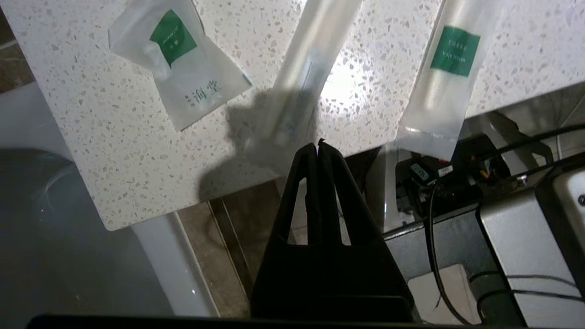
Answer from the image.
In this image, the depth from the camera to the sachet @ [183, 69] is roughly 20.0 cm.
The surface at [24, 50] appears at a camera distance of 23.1 cm.
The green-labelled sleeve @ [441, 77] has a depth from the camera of 20.5 cm.
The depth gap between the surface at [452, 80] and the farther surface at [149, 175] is 4.0 cm.
